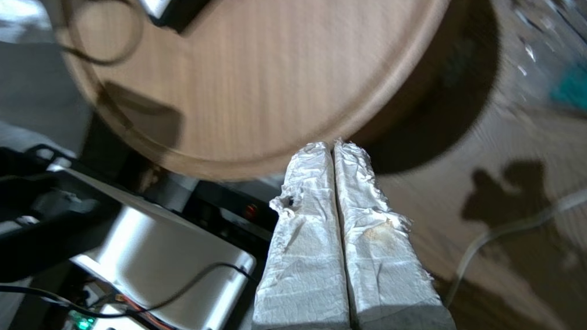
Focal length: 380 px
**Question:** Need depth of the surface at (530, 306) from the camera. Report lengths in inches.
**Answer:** 31.1 inches

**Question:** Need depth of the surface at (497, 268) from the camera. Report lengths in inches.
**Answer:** 31.8 inches

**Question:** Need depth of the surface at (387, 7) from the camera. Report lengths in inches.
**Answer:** 9.8 inches

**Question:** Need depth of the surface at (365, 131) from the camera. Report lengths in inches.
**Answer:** 11.1 inches

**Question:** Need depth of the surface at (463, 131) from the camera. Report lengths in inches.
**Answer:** 31.0 inches

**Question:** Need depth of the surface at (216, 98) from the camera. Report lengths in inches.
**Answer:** 12.9 inches

